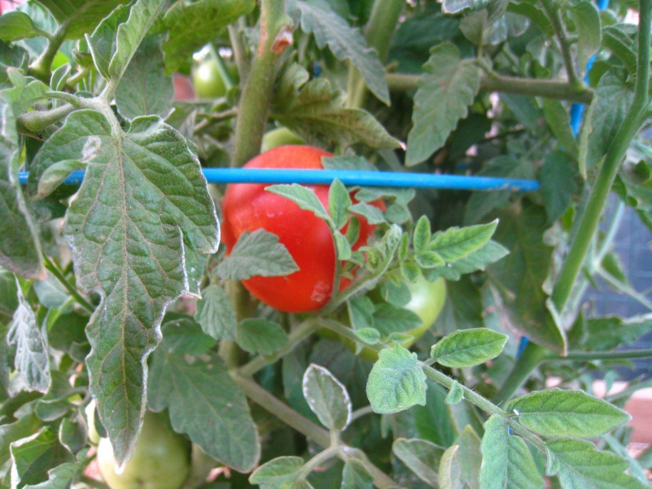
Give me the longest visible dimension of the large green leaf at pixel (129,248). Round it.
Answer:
4 inches
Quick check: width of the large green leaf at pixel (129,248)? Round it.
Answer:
2 inches
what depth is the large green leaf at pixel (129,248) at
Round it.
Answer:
8 inches
